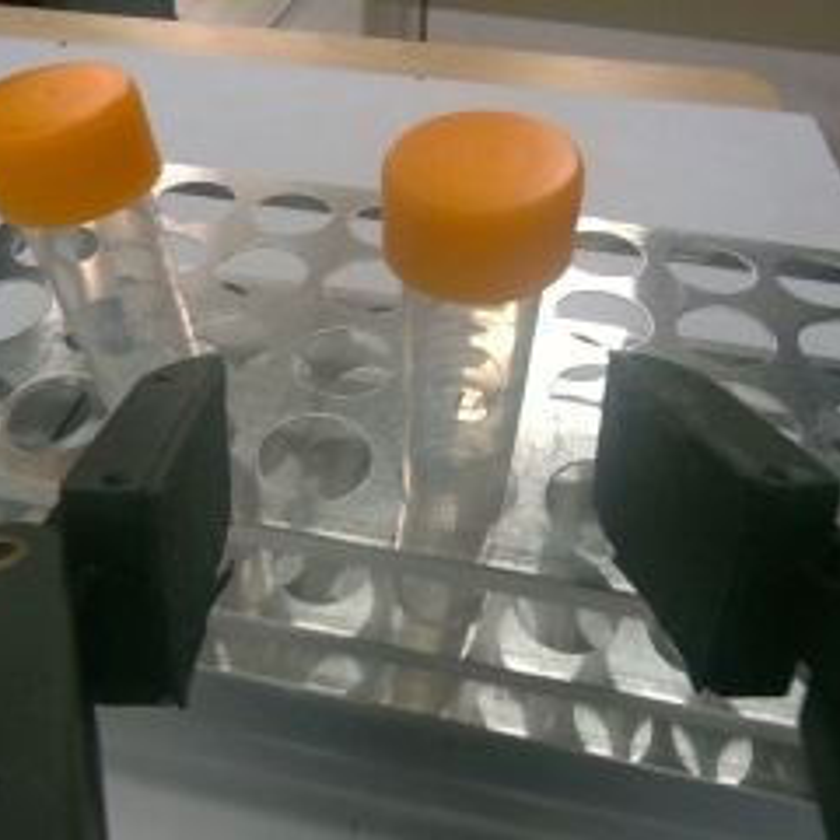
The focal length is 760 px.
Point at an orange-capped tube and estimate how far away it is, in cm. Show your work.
Location: (54, 127)
Edges: (27, 71), (171, 359)
Size in pixels = √((171 - 27)² + (359 - 71)²) = 322 px
Actual size ≈ 3.8 cm
Distance = focal length · actual size / size in pixels = 760 · 3.8 / 322 = 9.0 cm
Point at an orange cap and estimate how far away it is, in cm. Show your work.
Location: (481, 169)
Edges: (383, 208), (579, 208)
Size in pixels = 579 - 383 = 196 px
Actual size ≈ 2.0 cm
Distance = focal length · actual size / size in pixels = 760 · 2.0 / 196 = 7.8 cm
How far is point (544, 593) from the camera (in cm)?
11.2
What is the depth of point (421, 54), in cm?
46.4
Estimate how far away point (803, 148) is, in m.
0.350
